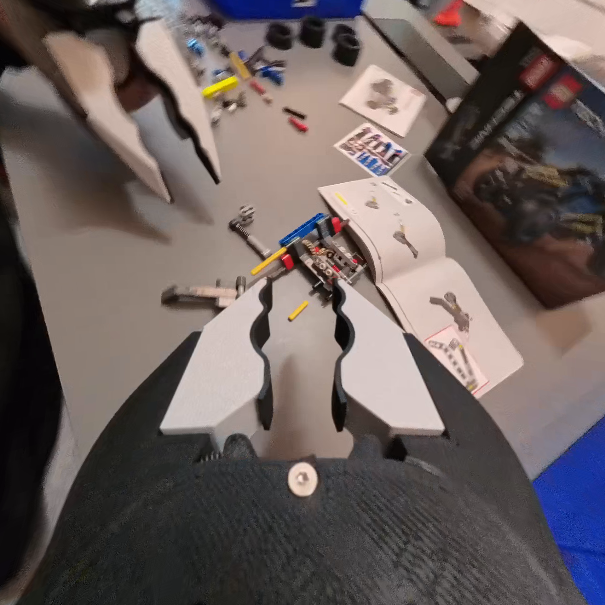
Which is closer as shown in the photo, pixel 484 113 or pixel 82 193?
pixel 82 193

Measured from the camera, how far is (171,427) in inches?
2.46

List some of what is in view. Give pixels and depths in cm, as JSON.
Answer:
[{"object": "worktop", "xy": [278, 170], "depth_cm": 29.3}, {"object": "half-built model", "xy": [317, 252], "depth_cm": 24.2}, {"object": "open booklet", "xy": [416, 271], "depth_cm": 27.4}]

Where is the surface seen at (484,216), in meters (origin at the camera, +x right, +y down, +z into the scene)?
(0.223, -0.106, 0.312)

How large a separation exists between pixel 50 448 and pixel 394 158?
471mm

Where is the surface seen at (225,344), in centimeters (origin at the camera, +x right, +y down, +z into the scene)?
(-2.7, 1.4, 8.7)

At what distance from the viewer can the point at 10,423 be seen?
168 mm

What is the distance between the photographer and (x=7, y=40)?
0.175m

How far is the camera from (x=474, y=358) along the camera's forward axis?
0.247m

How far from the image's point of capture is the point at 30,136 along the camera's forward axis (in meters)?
0.241

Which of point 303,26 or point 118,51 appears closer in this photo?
point 118,51

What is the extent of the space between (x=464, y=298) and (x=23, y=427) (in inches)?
15.31

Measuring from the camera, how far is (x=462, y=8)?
1.139 feet

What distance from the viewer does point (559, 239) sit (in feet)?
0.847

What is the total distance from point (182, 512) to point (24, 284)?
0.257 metres

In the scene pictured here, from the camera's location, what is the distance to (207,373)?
76 mm

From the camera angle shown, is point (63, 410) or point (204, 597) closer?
point (204, 597)

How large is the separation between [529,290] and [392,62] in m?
0.449
